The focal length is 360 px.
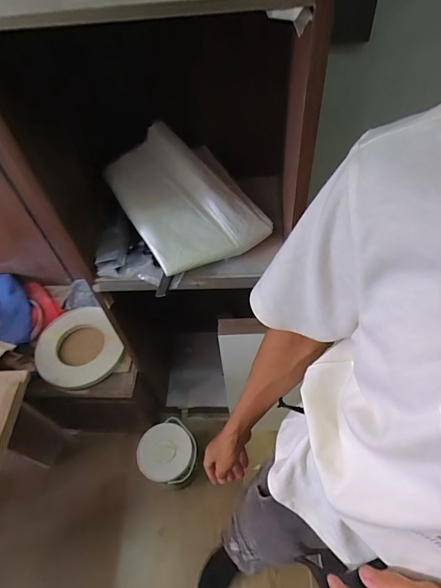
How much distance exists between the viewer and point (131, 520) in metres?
1.343

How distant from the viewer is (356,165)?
205 millimetres

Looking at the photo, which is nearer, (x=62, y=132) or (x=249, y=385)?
(x=249, y=385)

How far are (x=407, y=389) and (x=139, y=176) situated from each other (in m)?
0.646

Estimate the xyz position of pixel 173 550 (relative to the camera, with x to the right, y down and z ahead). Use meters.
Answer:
(-0.172, 0.935, 1.310)

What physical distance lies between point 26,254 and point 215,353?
803 millimetres

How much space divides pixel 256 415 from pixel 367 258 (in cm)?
41.0

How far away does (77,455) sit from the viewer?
1.359 m

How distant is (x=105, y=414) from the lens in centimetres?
125.8

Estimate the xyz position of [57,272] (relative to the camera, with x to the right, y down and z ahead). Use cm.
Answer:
(-59.3, -7.7, 130.6)

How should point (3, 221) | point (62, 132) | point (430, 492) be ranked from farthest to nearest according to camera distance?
point (3, 221), point (62, 132), point (430, 492)

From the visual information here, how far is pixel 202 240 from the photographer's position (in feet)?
2.312

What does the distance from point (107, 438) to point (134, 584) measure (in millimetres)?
489

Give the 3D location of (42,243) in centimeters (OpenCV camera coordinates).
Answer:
(-60.4, -17.3, 121.9)

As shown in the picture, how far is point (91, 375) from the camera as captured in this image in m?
1.090

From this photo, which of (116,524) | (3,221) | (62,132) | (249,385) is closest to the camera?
(249,385)

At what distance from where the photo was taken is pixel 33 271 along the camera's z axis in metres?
1.287

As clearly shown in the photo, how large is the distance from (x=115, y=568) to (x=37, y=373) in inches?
29.08

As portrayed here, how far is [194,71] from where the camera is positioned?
1.737ft

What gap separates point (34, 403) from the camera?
3.637 feet

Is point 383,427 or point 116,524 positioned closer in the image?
point 383,427

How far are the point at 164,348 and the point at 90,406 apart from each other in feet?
1.188

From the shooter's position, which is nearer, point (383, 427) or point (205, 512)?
point (383, 427)
